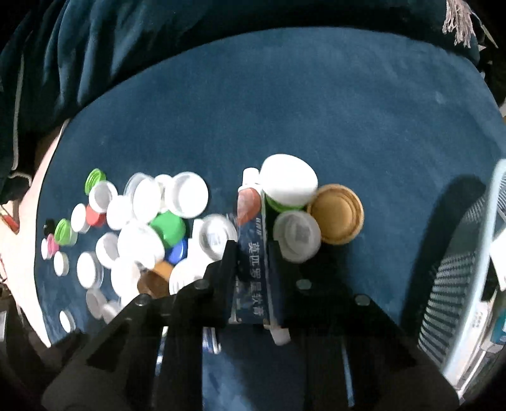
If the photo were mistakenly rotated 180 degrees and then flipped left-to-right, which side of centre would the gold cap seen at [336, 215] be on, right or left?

right

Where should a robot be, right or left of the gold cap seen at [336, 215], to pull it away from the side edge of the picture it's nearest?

left

